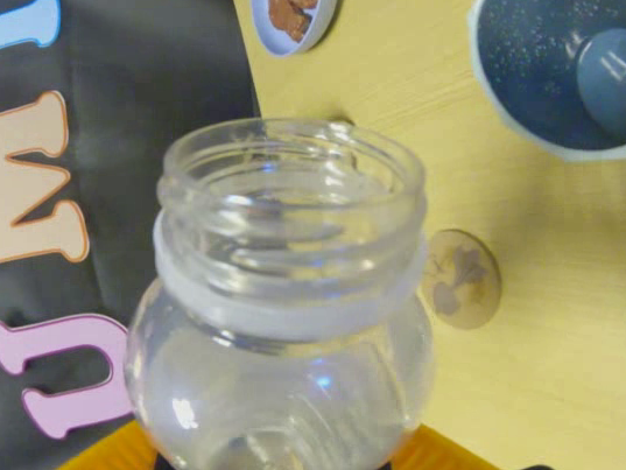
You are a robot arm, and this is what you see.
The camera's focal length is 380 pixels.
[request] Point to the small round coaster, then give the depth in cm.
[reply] (x=461, y=279), 28.3 centimetres
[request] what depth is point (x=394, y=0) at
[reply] 26.6 centimetres
